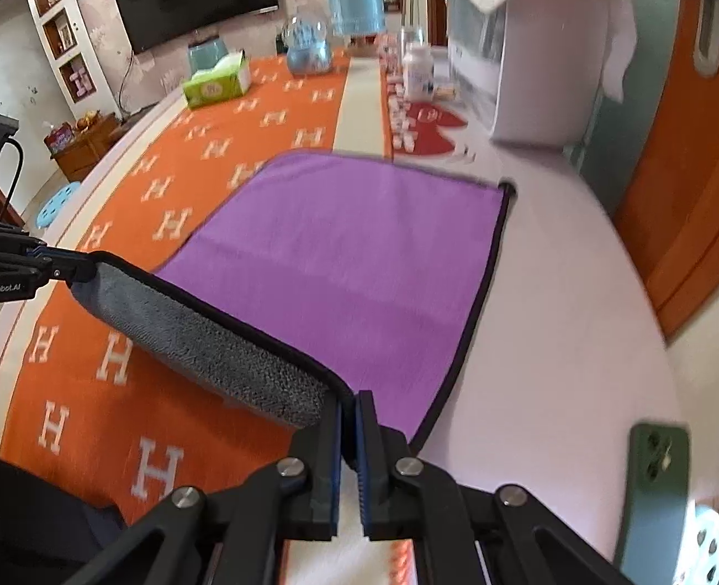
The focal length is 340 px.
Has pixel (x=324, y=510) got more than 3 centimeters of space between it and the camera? yes
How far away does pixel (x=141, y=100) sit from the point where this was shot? about 190.8 centimeters
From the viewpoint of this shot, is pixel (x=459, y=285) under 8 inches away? no
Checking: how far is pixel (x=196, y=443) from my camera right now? about 20.4 centimeters
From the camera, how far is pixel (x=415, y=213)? about 31.9 centimeters
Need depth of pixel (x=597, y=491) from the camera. about 16.1 centimeters
